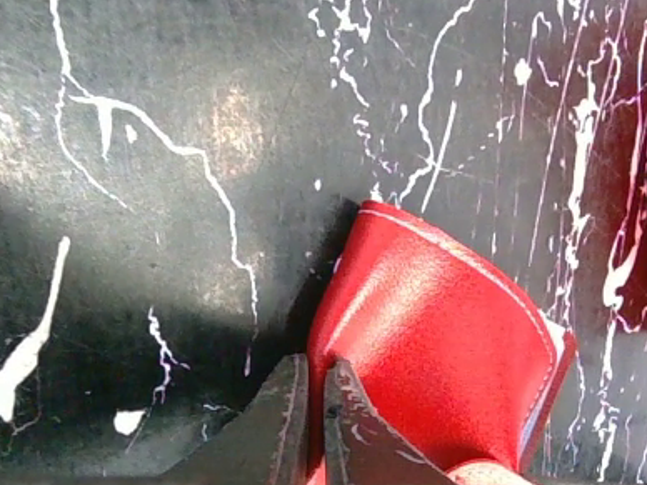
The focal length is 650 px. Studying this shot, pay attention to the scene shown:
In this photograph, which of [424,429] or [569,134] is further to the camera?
[569,134]

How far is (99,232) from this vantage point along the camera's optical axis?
0.116 metres

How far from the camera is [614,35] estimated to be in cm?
20.7

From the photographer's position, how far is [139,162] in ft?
0.389

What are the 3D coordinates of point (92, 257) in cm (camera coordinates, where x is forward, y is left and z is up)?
(11.6, 4.1, -0.3)

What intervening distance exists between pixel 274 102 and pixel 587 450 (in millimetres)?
204

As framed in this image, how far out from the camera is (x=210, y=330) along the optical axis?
13.5 cm

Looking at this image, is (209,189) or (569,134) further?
(569,134)

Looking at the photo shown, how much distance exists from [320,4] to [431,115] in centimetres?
4.2

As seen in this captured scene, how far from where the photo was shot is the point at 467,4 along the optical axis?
164 millimetres

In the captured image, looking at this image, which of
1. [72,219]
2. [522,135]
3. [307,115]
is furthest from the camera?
[522,135]

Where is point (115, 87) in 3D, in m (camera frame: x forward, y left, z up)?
(0.114, 0.036, 0.027)

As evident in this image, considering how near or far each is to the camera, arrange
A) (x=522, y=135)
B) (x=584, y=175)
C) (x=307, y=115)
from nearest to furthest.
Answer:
(x=307, y=115)
(x=522, y=135)
(x=584, y=175)

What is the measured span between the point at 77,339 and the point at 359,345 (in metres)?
0.059

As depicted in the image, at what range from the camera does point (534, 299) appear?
8.28 inches

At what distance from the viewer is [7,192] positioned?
10.6cm

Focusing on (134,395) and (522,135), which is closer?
(134,395)

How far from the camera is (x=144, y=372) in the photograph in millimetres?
127

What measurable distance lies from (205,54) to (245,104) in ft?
0.041

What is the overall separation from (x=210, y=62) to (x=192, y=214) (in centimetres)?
2.9

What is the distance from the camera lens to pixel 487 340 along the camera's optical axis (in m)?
0.156

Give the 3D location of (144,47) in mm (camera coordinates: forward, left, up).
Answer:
(116, 31, 34)

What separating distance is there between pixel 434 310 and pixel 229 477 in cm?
8.0
